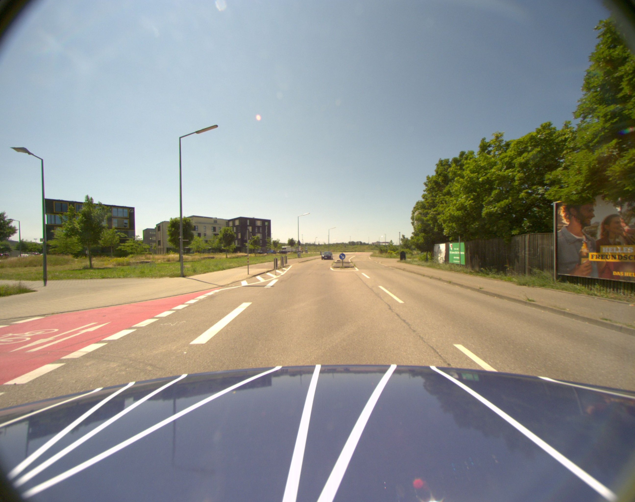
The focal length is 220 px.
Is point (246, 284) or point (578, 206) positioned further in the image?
point (246, 284)

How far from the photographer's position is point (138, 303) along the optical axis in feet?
25.3

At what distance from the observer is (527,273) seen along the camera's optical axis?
9.46 metres

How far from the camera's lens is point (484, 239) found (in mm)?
13807

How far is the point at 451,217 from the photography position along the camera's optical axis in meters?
12.5

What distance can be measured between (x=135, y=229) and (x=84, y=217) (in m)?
62.5

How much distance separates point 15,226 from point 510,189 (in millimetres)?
68004

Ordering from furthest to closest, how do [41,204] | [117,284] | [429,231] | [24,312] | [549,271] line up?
1. [429,231]
2. [41,204]
3. [117,284]
4. [549,271]
5. [24,312]

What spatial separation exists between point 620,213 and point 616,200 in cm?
144

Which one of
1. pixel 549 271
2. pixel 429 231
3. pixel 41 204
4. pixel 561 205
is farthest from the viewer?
pixel 429 231

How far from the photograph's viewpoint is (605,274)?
663cm

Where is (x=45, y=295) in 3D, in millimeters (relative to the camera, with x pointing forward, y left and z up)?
(9330, 11413, -1743)

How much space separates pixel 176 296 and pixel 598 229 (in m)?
14.4

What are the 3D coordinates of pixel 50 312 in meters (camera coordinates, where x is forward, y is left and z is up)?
(6.68, 8.04, -1.76)

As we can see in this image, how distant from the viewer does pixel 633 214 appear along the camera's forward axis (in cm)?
596

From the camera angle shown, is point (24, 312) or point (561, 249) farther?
point (561, 249)

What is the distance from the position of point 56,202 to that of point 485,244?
94231 mm

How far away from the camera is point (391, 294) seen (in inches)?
326

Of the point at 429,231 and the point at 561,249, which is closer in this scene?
the point at 561,249

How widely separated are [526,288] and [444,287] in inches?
107

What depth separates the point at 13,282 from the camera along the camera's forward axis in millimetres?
13233

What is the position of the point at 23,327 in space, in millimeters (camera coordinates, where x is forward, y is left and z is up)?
(5639, 7459, -1875)

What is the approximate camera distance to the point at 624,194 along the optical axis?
527 centimetres
